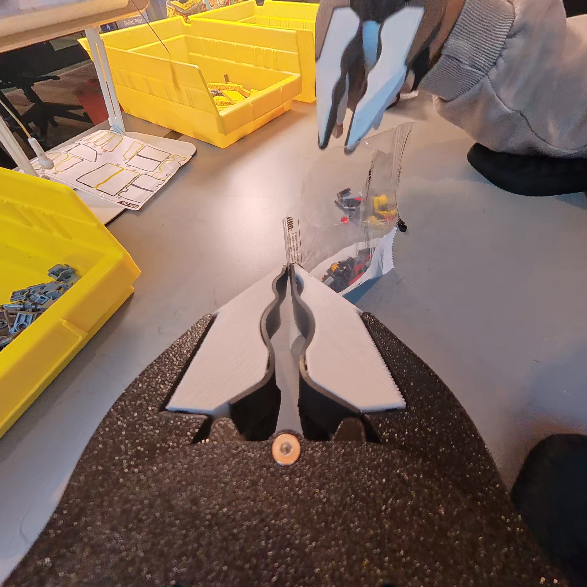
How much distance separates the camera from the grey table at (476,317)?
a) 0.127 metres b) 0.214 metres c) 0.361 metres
b)
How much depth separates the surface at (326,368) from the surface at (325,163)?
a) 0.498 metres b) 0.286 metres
b)
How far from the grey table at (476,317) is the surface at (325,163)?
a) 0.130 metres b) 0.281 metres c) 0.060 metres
b)
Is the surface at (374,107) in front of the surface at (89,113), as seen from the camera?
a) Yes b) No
a)
